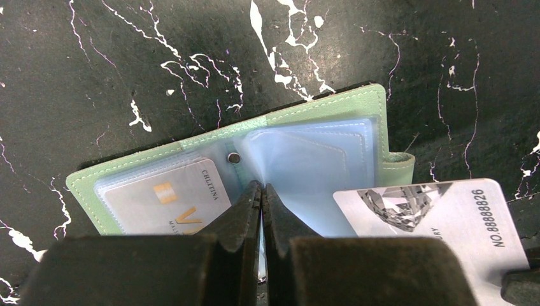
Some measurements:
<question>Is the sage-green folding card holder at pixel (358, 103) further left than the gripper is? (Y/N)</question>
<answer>N</answer>
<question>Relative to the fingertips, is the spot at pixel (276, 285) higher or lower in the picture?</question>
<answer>lower</answer>
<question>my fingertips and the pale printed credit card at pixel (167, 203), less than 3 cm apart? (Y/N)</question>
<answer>N</answer>
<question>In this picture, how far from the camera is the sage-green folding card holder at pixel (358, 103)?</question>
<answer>13.4 cm</answer>
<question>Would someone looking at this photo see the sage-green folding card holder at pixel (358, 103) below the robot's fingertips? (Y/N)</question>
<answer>N</answer>
